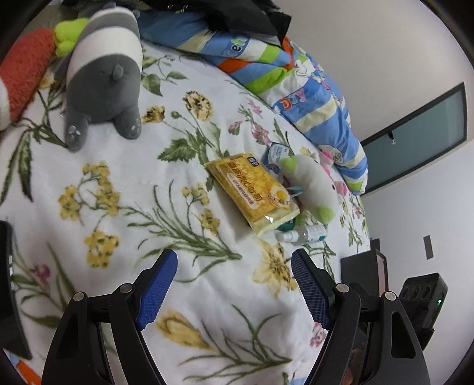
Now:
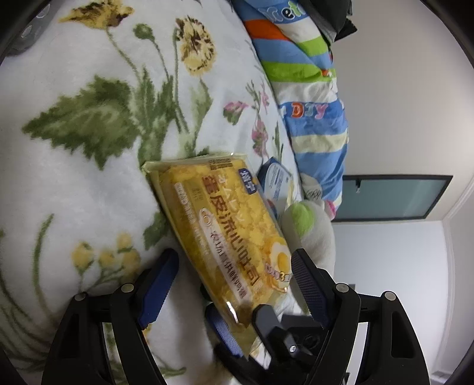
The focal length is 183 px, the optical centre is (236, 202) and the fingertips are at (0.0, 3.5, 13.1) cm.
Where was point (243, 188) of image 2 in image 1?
[250, 164]
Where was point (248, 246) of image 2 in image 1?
[254, 186]
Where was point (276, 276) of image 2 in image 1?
[276, 200]
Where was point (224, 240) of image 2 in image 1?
[240, 182]
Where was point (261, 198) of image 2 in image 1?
[263, 167]
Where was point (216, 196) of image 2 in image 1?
[235, 168]
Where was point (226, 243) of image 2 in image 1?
[241, 184]
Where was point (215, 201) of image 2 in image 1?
[234, 170]
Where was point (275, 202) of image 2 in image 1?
[277, 163]
